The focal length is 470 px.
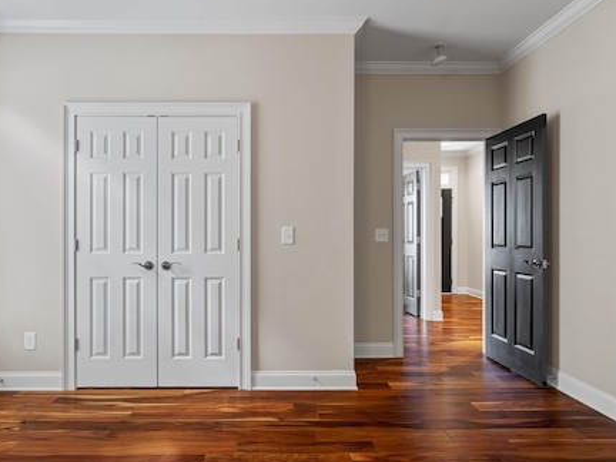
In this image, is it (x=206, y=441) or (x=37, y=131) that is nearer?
(x=206, y=441)

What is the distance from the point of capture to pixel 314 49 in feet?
11.6

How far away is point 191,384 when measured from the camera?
136 inches

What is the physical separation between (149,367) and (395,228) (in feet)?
8.17

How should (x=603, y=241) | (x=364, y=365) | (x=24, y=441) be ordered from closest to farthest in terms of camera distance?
(x=24, y=441) < (x=603, y=241) < (x=364, y=365)

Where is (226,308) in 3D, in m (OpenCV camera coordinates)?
(-0.62, 0.58, 3.47)

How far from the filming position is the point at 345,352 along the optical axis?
11.7 feet

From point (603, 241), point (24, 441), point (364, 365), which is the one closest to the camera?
point (24, 441)

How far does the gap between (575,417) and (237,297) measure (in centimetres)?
233

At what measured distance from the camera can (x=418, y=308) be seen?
6.67 m

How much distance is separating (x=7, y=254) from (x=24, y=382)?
0.96 meters

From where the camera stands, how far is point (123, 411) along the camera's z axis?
9.88 ft

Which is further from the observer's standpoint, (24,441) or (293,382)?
(293,382)

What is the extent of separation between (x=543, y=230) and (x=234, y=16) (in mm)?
2785

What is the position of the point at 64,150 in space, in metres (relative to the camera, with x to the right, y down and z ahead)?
(-1.80, -0.60, 3.35)

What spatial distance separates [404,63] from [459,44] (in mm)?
534

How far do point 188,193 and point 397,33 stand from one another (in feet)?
6.81

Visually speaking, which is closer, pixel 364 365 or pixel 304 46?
pixel 304 46

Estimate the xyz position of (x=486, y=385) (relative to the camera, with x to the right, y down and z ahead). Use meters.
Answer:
(1.35, 1.18, 3.75)

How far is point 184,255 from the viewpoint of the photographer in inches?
135

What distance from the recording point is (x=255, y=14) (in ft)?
11.1

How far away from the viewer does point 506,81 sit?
177 inches

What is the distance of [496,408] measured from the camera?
3.29m
